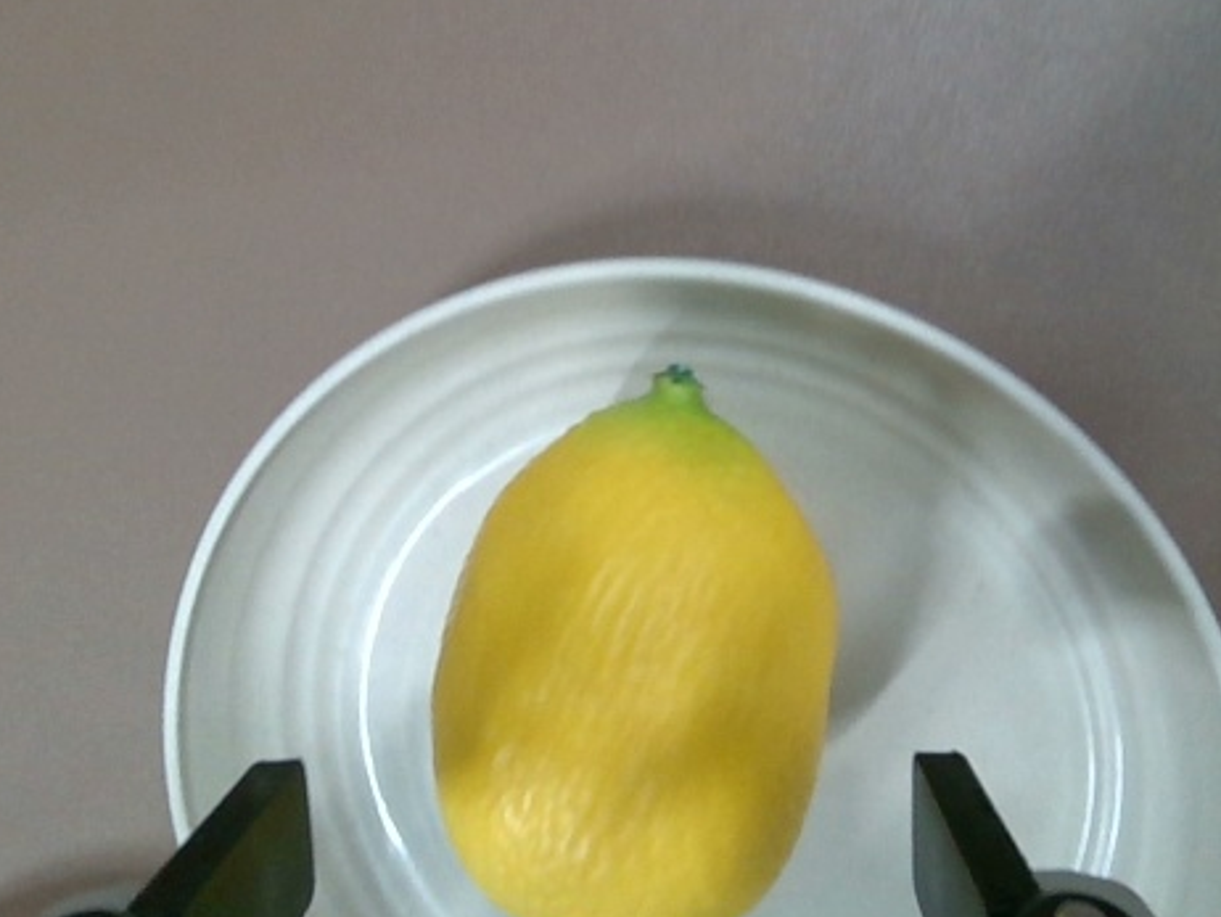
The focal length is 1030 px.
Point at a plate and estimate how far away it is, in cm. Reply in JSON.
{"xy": [1071, 632], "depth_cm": 17.5}
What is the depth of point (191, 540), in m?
0.217
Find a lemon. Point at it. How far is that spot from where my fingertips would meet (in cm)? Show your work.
Where the fingertips would meet: pixel (615, 770), depth ≈ 16.4 cm
Lemon: pixel (638, 672), depth ≈ 13.7 cm
Forward = object depth - fingertip depth = 13.7 - 16.4 = -2.7 cm
Right of the fingertips ≈ 0.5 cm
Down from the fingertips ≈ -2.3 cm
Straight-line distance = √(forward² + right² + down²) = √((-2.7)² + 0.5² + (-2.3)²) = 3.6 cm
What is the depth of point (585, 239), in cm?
19.1
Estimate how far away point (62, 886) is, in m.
0.238
